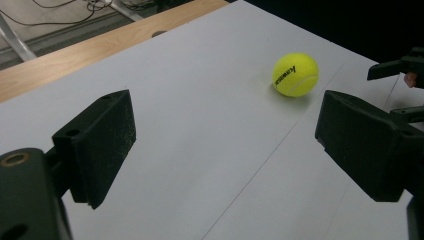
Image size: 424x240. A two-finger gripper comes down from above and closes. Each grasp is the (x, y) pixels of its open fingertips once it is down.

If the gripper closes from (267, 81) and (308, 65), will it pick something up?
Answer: Yes

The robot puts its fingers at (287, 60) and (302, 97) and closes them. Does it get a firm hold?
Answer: Yes

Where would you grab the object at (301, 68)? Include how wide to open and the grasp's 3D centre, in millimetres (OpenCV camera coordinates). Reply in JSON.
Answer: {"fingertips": [[266, 72], [321, 81]], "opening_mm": 86, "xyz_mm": [123, -64, 324]}

